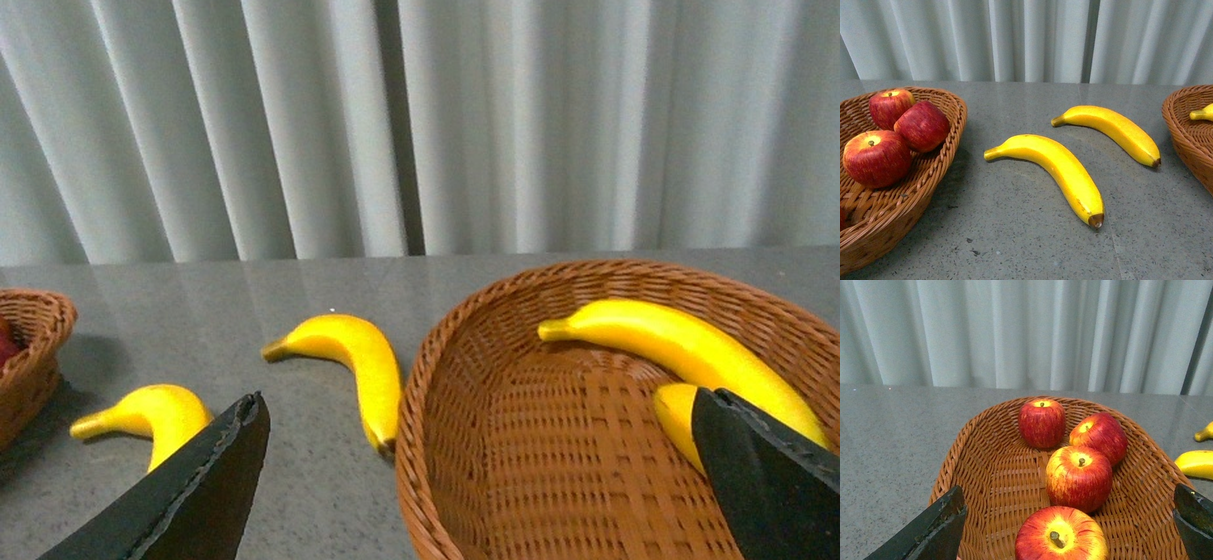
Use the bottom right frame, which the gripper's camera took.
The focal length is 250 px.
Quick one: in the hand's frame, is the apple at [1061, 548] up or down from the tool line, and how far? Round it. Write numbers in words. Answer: nine centimetres down
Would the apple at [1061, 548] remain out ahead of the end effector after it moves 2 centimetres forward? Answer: yes
